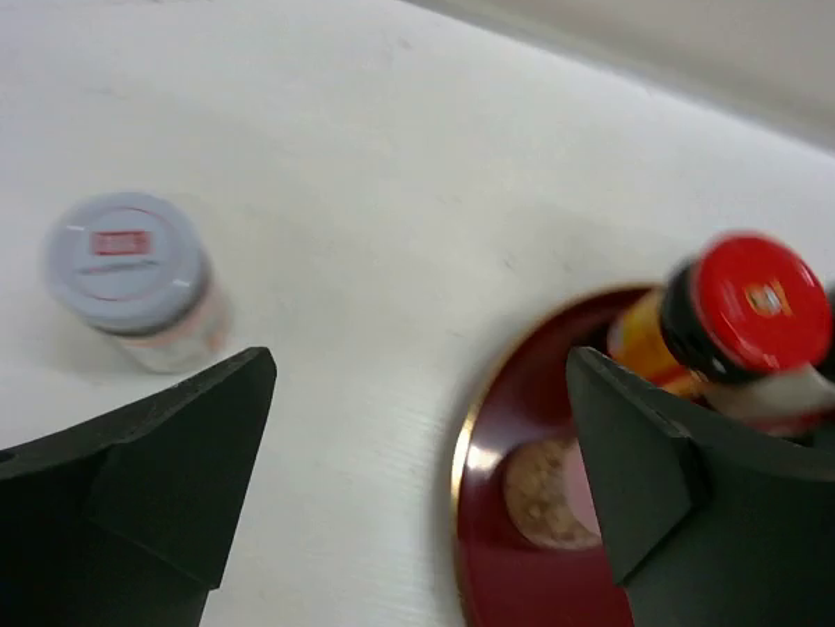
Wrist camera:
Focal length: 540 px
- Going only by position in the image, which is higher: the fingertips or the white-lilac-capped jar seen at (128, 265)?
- The white-lilac-capped jar seen at (128, 265).
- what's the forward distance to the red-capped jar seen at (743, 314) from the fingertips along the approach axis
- Around 6.1 centimetres.
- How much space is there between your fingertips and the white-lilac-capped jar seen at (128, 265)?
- Around 15.6 centimetres.
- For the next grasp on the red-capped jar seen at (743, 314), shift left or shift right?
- Right.
